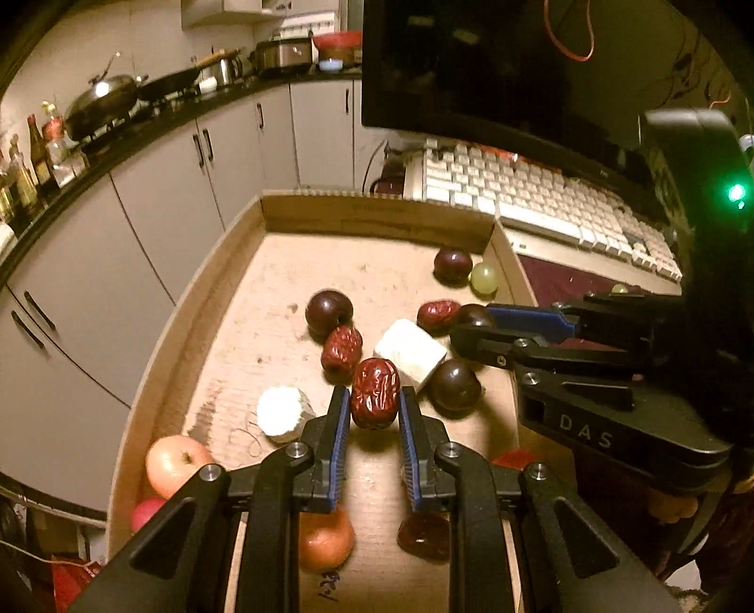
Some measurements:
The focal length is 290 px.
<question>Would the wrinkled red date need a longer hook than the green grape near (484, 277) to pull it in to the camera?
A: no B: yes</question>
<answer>A</answer>
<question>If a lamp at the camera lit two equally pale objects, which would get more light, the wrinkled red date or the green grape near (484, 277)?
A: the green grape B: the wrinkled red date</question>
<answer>B</answer>
